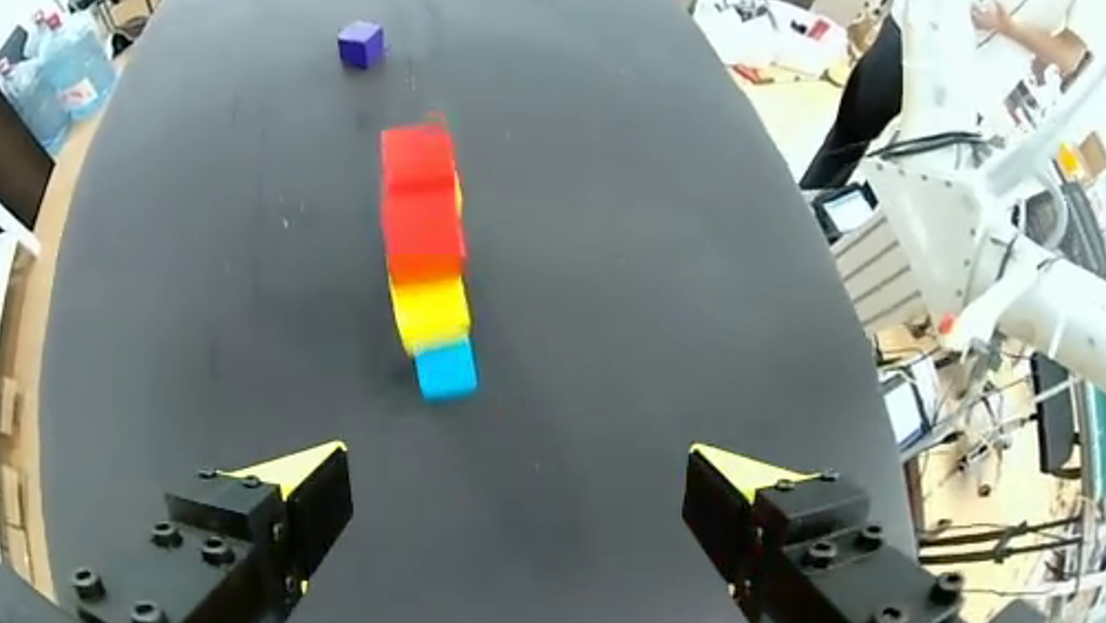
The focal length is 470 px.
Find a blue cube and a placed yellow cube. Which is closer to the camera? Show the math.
Blue cube: at (447, 376), depth ≈ 24.3 cm
Placed yellow cube: at (433, 314), depth ≈ 19.3 cm
Comparison: 19.3 < 24.3
Closer to the camera: placed yellow cube
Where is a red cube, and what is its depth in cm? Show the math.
Location: (422, 233)
Edges: (417, 193), (429, 279)
Apparent size = √((429 - 417)² + (279 - 193)²) = 87 px
Actual size ≈ 3.5 cm
Distance = focal length · actual size / apparent size = 470 · 3.5 / 87 = 18.9 cm
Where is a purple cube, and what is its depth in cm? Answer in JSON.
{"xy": [358, 40], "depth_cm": 34.5}
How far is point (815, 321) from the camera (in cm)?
32.0
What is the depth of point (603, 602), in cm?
22.1
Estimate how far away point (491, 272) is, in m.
0.303
